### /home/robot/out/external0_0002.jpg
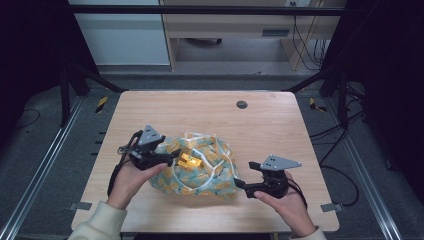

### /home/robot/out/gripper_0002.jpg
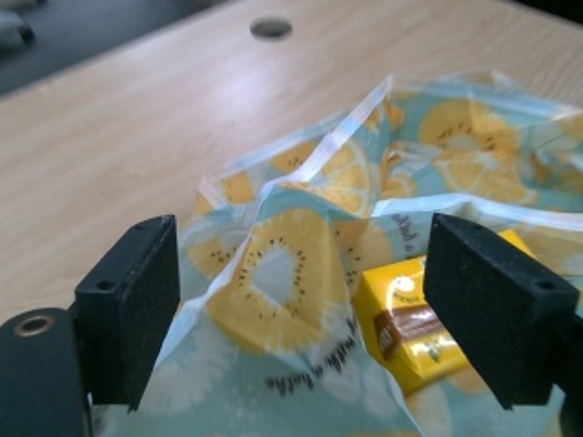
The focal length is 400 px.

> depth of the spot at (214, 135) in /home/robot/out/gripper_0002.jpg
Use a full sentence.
Measured from the camera, the spot at (214, 135) in /home/robot/out/gripper_0002.jpg is 34.8 centimeters away.
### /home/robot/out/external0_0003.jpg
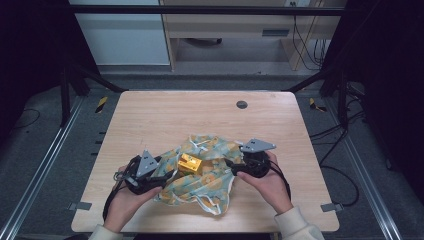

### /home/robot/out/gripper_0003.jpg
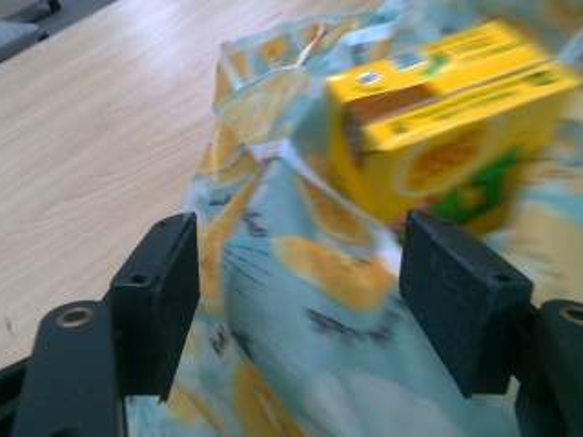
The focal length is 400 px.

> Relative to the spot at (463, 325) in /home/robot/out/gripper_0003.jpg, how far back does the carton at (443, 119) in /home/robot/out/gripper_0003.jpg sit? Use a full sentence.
The offset in depth of the carton at (443, 119) in /home/robot/out/gripper_0003.jpg relative to the spot at (463, 325) in /home/robot/out/gripper_0003.jpg is 3.8 centimeters.
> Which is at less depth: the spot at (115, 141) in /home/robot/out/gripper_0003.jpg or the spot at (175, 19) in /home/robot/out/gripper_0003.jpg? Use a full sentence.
Looking at the spot at (115, 141) in /home/robot/out/gripper_0003.jpg and the spot at (175, 19) in /home/robot/out/gripper_0003.jpg, the camera sits closer to the spot at (115, 141) in /home/robot/out/gripper_0003.jpg.
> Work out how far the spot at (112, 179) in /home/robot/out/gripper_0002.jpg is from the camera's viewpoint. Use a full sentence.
The spot at (112, 179) in /home/robot/out/gripper_0002.jpg appears at a camera distance of 31.4 centimeters.
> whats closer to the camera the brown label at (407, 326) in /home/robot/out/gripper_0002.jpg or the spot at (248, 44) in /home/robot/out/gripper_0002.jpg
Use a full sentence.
Between the brown label at (407, 326) in /home/robot/out/gripper_0002.jpg and the spot at (248, 44) in /home/robot/out/gripper_0002.jpg, the one more in the foreground is the brown label at (407, 326) in /home/robot/out/gripper_0002.jpg.
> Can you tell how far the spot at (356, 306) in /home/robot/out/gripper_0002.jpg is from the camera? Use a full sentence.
The spot at (356, 306) in /home/robot/out/gripper_0002.jpg sits 15.7 centimeters from the camera.
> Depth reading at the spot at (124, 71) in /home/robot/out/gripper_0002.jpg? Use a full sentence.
The camera sees the spot at (124, 71) in /home/robot/out/gripper_0002.jpg at a depth of 40.4 centimeters.
